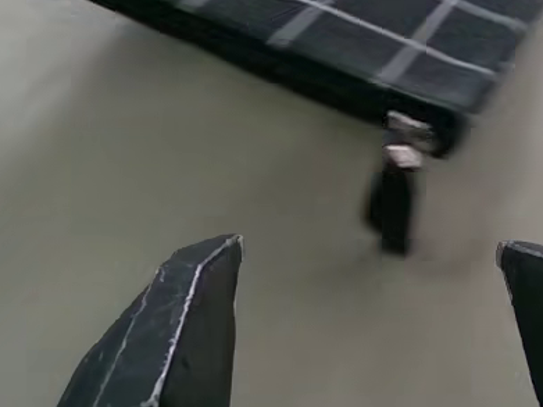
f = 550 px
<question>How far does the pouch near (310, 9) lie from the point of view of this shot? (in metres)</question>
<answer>Roughly 0.212 metres.</answer>
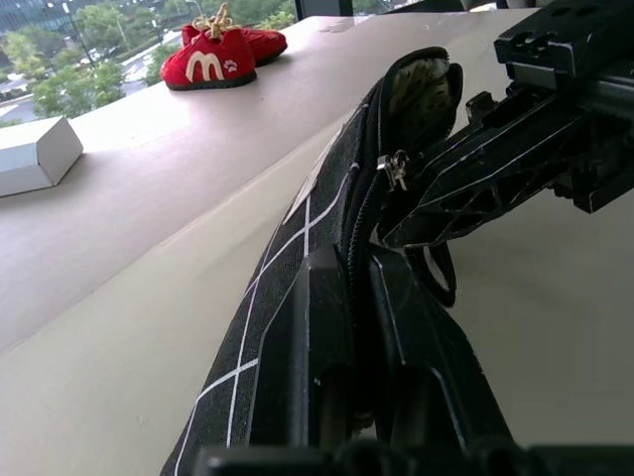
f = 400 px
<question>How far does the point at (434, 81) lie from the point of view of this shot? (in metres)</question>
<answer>Roughly 0.150 metres.</answer>
